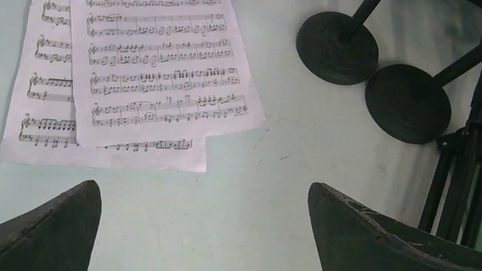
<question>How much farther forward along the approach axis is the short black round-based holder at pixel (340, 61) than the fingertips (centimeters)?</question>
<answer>30</answer>
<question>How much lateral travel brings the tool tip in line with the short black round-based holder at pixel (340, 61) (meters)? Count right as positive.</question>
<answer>0.17</answer>
